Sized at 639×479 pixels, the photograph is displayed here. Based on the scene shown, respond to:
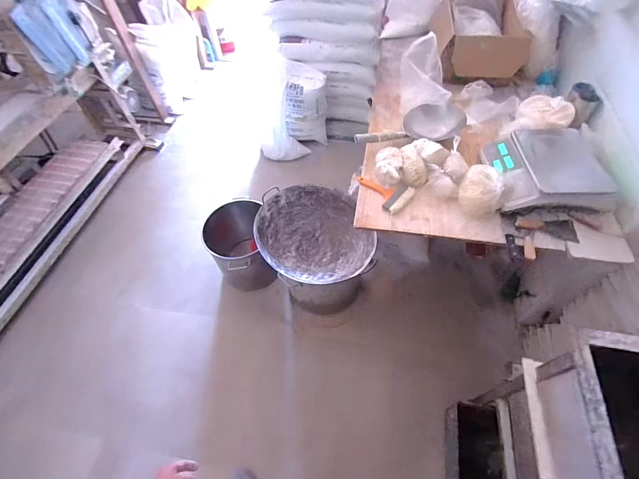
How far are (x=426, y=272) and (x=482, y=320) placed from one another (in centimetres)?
34.8

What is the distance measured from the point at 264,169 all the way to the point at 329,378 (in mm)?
1343

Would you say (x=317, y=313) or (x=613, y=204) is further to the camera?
(x=317, y=313)

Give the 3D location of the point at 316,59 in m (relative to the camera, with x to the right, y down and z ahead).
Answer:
(-0.016, -1.155, 2.085)

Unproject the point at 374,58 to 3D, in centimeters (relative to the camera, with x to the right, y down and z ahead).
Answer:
(34.8, -113.4, 203.4)

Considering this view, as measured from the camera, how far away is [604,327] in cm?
122.5

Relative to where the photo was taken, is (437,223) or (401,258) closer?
(437,223)

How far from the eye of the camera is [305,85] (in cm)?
204.0

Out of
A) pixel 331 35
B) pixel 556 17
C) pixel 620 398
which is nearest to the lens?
pixel 620 398

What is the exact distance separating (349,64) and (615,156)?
155.6 centimetres

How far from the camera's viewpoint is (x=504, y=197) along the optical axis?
40.39 inches

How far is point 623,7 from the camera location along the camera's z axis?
1.076 m

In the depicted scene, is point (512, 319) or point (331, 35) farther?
point (331, 35)

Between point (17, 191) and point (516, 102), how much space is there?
239.9 centimetres

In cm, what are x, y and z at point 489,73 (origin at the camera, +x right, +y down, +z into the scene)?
(72.7, -71.3, 139.6)

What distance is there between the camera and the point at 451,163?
3.652 feet

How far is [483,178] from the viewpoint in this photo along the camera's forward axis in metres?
1.071

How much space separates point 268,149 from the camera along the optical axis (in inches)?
88.49

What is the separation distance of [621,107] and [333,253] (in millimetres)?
1172

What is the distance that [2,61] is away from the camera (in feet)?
5.573

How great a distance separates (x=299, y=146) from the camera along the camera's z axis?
2274mm

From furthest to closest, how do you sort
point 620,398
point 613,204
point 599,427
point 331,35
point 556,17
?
1. point 331,35
2. point 556,17
3. point 613,204
4. point 620,398
5. point 599,427

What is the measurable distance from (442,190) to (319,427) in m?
1.091
